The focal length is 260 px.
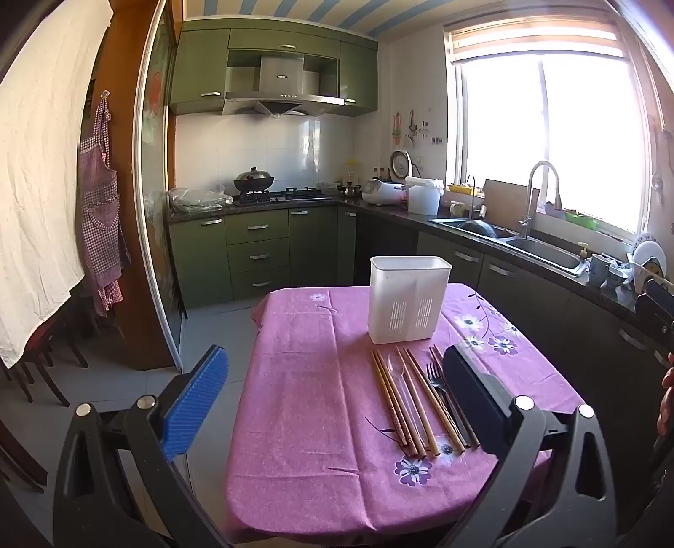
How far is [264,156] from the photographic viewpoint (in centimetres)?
207.5

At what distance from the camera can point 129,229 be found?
2.992ft

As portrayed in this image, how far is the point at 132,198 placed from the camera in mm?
865

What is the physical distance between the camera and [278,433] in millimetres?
293

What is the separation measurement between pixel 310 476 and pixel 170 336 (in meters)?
1.271

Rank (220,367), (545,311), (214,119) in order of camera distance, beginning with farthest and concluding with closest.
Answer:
(214,119)
(545,311)
(220,367)

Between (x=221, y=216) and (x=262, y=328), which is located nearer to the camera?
(x=262, y=328)

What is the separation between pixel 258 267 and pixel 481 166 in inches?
70.04

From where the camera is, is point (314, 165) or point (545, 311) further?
point (314, 165)

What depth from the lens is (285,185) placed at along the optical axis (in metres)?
2.251

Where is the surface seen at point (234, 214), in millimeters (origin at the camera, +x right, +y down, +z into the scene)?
(-687, -419, 1645)

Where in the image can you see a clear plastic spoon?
(398, 375)

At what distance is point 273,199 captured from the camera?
6.167ft

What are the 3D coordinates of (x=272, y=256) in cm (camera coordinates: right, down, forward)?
(-46.5, -14.7, 189.9)

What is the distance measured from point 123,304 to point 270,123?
6.146 feet

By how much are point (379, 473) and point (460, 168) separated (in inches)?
76.08

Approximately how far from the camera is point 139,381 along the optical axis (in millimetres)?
1098

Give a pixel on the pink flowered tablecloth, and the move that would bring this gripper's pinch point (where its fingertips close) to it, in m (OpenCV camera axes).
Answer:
(303, 401), offset (-0.045, 0.150, 0.221)

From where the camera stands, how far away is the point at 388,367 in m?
0.420
